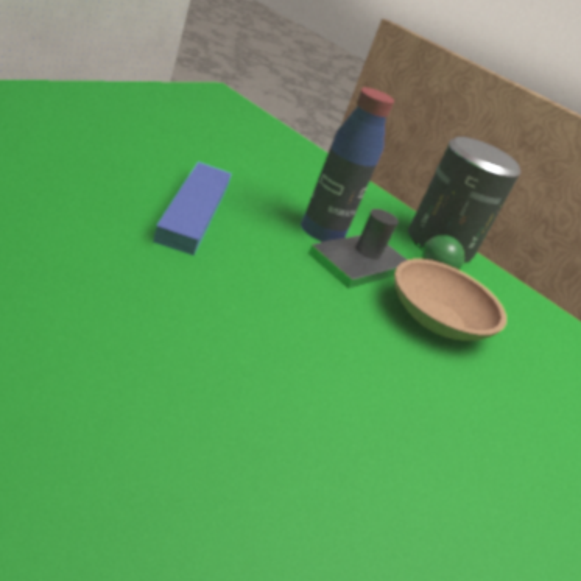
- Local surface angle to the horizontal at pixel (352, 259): 1°
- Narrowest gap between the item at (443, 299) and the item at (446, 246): 0.9 centimetres
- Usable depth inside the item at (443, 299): 2.4 centimetres
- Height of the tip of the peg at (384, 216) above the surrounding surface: 3.8 centimetres
